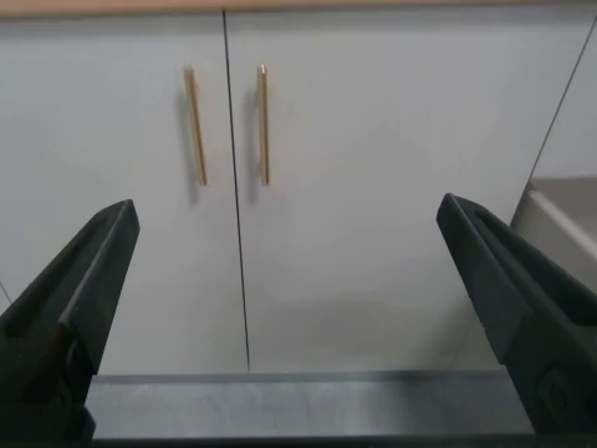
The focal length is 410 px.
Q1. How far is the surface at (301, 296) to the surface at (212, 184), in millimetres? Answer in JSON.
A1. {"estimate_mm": 254}

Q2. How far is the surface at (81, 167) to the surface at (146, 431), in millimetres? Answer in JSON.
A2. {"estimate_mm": 569}

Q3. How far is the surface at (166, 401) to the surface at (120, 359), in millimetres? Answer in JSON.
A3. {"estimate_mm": 175}

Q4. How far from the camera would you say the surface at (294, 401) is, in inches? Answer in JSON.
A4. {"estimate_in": 33.3}

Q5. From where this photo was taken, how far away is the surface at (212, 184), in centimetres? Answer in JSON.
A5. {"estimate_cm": 52.9}

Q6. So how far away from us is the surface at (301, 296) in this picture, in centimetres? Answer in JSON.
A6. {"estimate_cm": 67.4}

